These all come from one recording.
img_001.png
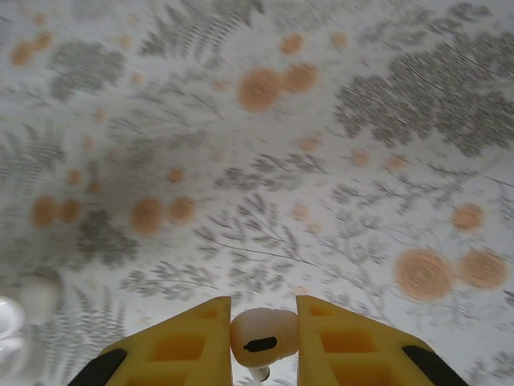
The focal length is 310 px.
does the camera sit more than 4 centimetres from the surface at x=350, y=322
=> yes
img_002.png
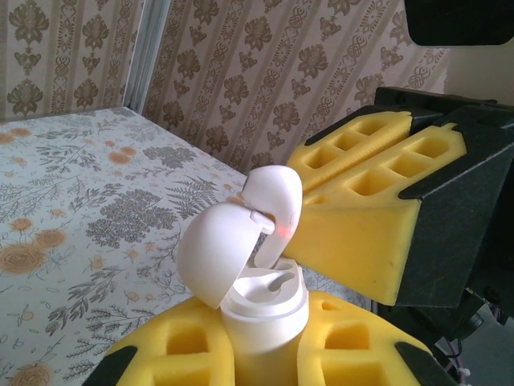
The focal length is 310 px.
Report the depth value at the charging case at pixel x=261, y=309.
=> The camera sees the charging case at pixel x=261, y=309 at a depth of 6.5 centimetres.
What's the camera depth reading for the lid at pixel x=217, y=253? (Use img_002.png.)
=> The range from the camera to the lid at pixel x=217, y=253 is 6.6 centimetres.
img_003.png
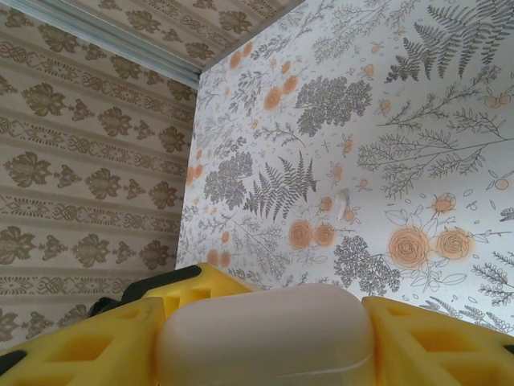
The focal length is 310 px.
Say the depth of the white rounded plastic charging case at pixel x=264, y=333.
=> Measured from the camera, the white rounded plastic charging case at pixel x=264, y=333 is 7.8 centimetres away.
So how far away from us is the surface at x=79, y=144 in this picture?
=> The picture puts the surface at x=79, y=144 at a depth of 65.0 centimetres.
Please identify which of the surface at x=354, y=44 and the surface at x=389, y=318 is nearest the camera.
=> When the surface at x=354, y=44 and the surface at x=389, y=318 are compared by distance to the camera, the closer is the surface at x=389, y=318.
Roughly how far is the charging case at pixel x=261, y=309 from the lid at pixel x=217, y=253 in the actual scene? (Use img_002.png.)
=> From the charging case at pixel x=261, y=309 to the lid at pixel x=217, y=253 it is 1.5 centimetres.
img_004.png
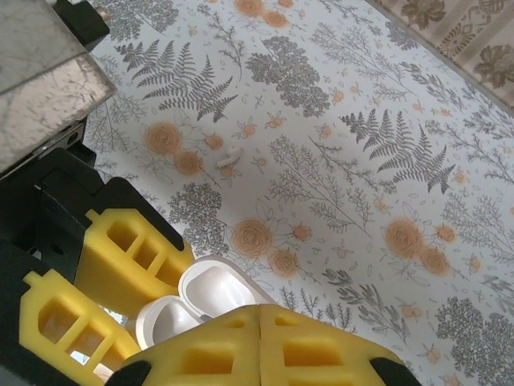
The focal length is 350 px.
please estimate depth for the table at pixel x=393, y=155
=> The table at pixel x=393, y=155 lies at roughly 42.7 centimetres from the camera.
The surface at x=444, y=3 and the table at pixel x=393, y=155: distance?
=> The Euclidean distance from the surface at x=444, y=3 to the table at pixel x=393, y=155 measures 25.3 centimetres.
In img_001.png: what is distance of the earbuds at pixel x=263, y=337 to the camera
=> The estimated depth of the earbuds at pixel x=263, y=337 from the camera is 8.2 centimetres.
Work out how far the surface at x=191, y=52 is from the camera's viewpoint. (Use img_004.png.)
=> The z-distance from the camera to the surface at x=191, y=52 is 43.0 centimetres.
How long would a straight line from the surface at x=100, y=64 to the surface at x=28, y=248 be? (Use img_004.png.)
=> The estimated distance from the surface at x=28, y=248 to the surface at x=100, y=64 is 33.6 centimetres.
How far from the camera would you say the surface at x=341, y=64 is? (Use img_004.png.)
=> The surface at x=341, y=64 has a depth from the camera of 46.6 centimetres.
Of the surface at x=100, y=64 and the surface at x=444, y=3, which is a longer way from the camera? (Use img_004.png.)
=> From the camera's viewpoint, the farther of the surface at x=100, y=64 and the surface at x=444, y=3 is the surface at x=444, y=3.
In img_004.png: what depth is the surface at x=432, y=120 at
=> Relative to the camera, the surface at x=432, y=120 sits at a depth of 45.9 centimetres.
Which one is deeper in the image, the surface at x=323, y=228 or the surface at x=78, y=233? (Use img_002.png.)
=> Of the surface at x=78, y=233 and the surface at x=323, y=228, the more distant from the viewpoint is the surface at x=78, y=233.
